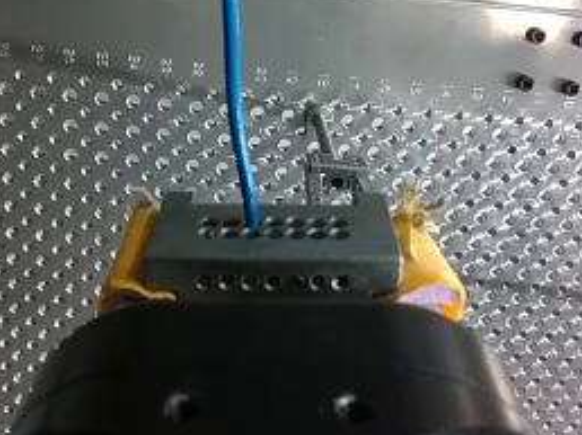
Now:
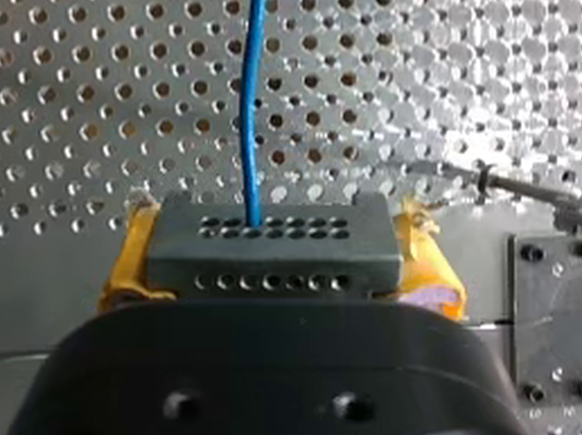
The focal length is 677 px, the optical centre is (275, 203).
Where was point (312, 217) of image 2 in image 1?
on the gripper
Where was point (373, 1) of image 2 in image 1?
out of view
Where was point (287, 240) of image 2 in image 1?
moved
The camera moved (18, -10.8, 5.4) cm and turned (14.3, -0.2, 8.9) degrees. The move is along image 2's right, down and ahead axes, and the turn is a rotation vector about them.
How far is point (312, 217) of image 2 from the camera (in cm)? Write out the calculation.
In image 1: it moves with the camera, so can't triangulate
Depth by eye ≈ 11.8 cm
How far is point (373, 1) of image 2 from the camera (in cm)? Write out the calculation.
In image 1: out of view, so can't triangulate
Depth by eye ≈ 37.6 cm
